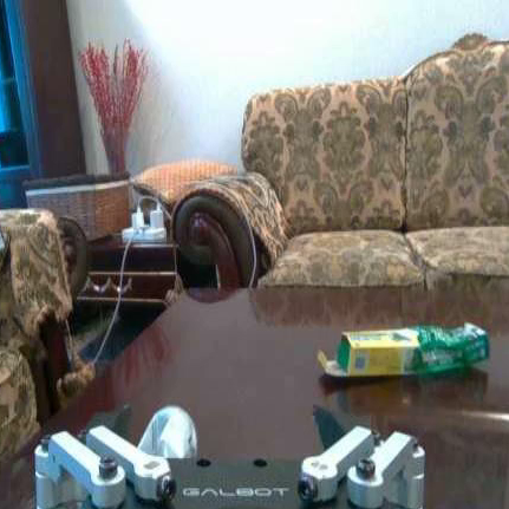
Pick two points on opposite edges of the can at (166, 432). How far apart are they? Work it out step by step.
Real size ~ 5.5 cm
Endpoints: (143, 432), (196, 432)
Size in the image = 196 - 143 = 53 px
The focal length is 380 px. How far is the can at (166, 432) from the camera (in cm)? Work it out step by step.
Depth = focal length * real size / size in the image = 380 * 5.5 / 53 = 39.4 cm
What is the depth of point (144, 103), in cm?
238.7
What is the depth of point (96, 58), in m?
2.191
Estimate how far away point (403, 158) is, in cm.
167.8
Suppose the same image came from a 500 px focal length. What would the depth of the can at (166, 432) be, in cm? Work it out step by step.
Depth = focal length * real size / size in the image = 500 * 5.5 / 53 = 51.9 cm
